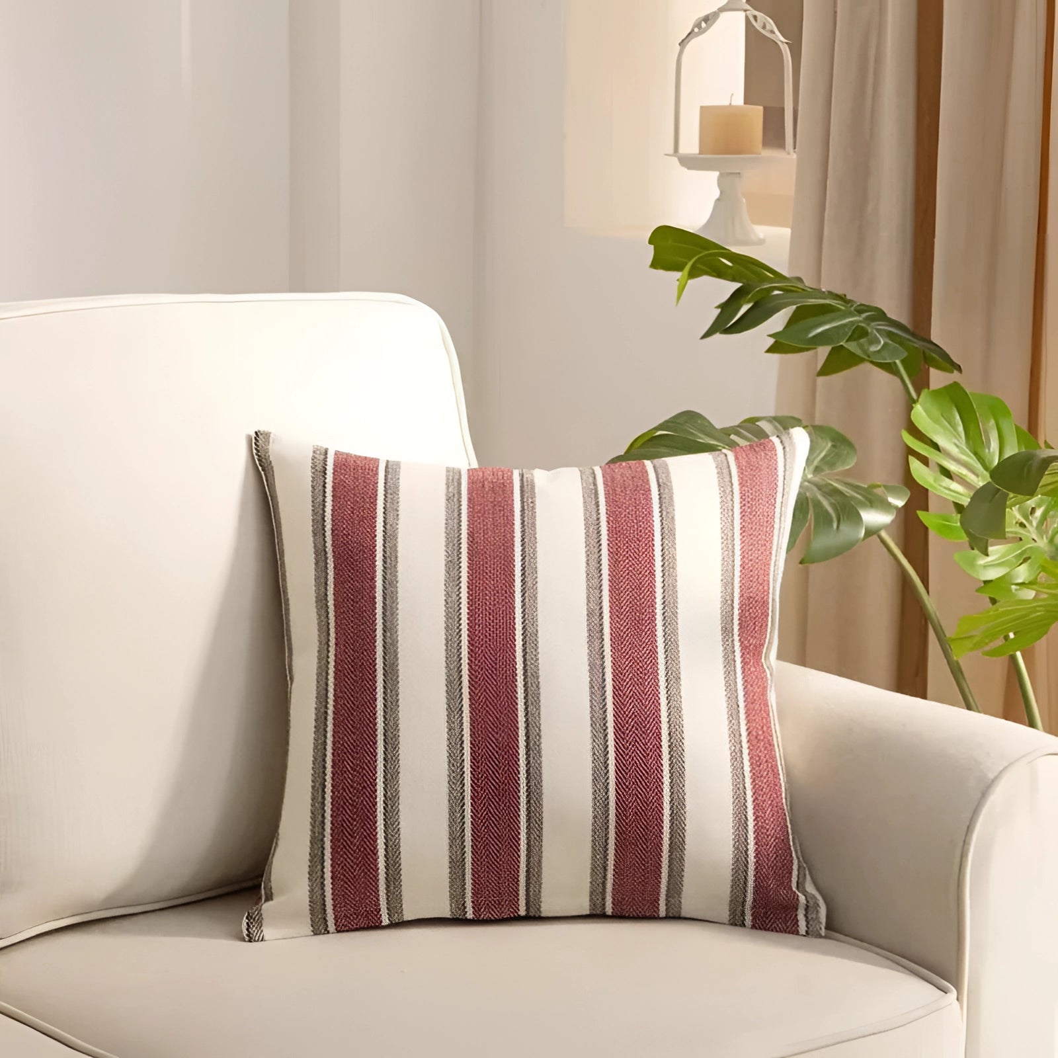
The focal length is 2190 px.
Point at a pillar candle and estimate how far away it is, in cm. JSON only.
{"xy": [730, 130], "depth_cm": 262.0}
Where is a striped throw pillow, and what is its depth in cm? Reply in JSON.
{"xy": [531, 693], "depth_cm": 156.6}
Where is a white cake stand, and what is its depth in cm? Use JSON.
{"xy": [731, 195], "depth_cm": 265.7}
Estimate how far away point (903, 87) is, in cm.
231.0
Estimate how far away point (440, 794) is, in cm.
155.5
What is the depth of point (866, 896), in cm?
157.8
